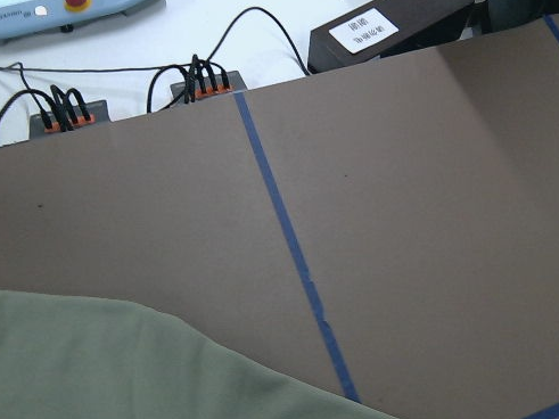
Quick one: depth of the surface at (452, 232)?
(A) 49.4 inches
(B) 31.1 inches
(C) 19.6 inches
(D) 78.4 inches
=> C
Which is the far one, the surface at (336, 77) or the surface at (118, 224)?
(A) the surface at (118, 224)
(B) the surface at (336, 77)
=> B
Given 10 inches, is the surface at (202, 95) nearer the camera than that?
(A) No
(B) Yes
=> A
camera to the surface at (420, 63) distance pls
(A) 43.2 inches
(B) 23.7 inches
=> B
What's the camera depth reading for the surface at (269, 356)?
(A) 10.9 inches
(B) 17.3 inches
(C) 43.5 inches
(D) 27.5 inches
=> B
How far is it from the surface at (202, 95) over to the surface at (452, 232)?
(A) 13.8 inches
(B) 6.4 inches
=> A
